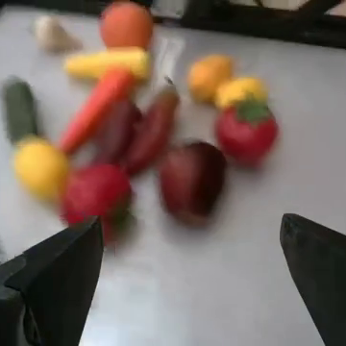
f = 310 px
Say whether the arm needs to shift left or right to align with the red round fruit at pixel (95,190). left
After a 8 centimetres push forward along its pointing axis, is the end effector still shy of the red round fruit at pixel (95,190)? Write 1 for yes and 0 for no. 1
